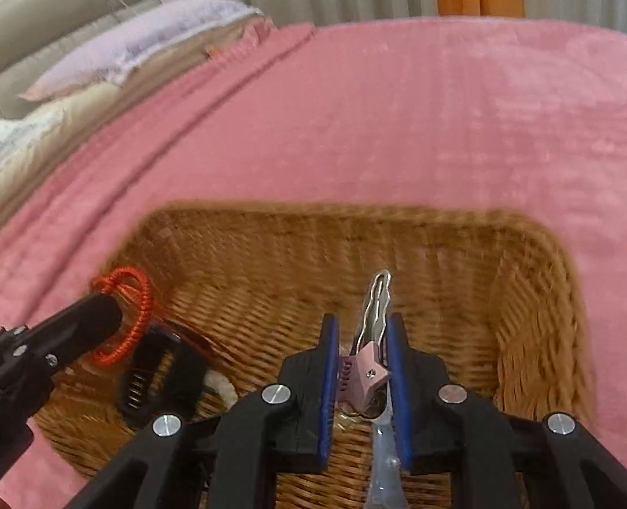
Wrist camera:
How far away does the basket at x=538, y=281 sit from the point where this was shot in cm? No need to be exact. -> 14cm.
How far away does the spot at x=172, y=204 sit from the point where this was shot in cm? No need to be exact. -> 26cm.
How far away does the spot at x=474, y=240 sit from the point where this was shot in cm? No need to be exact. -> 17cm.
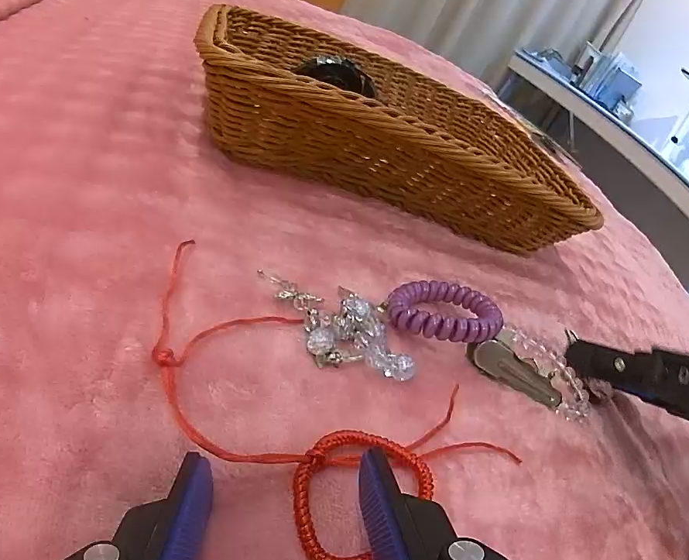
How far away does the spot at x=345, y=161 sit from the point where this was shot in cm? No need to be exact. -> 26cm.
How far away does the spot at x=159, y=401 sit from the point where this was shot in cm? No need to be exact. -> 12cm.
How far away does the spot at x=657, y=92 sit from the point where this was shot in cm? No need to be exact. -> 183cm.
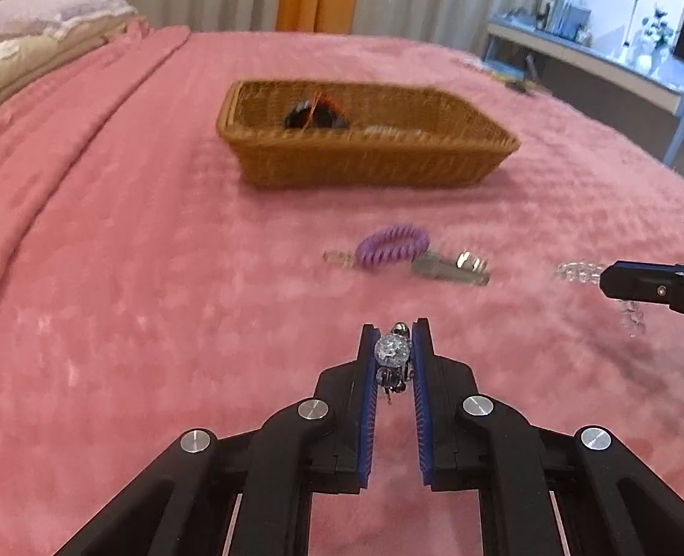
How far away does the pink blanket at x=119, y=296 sit from the point where this was shot in cm? No need to be exact. -> 21cm.
How far away does the spot at x=229, y=21 sit from the point where this was shot in cm? No need to be exact. -> 156cm.
How far away does the spot at x=348, y=467 sit from the point where this was shot in cm? No need to be exact. -> 7cm.
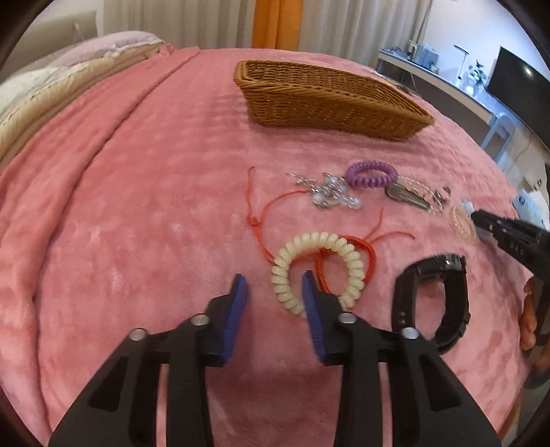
How far away does the spot at x=295, y=399 sit from the point where this was shot in cm? No need to be exact. -> 8cm.
How far away does the spot at x=380, y=167 sit from the point where this was shot in cm? No need to be exact. -> 19cm.
How far away does the spot at x=403, y=253 sit from the point where this was shot in cm? No need to be exact. -> 14cm.
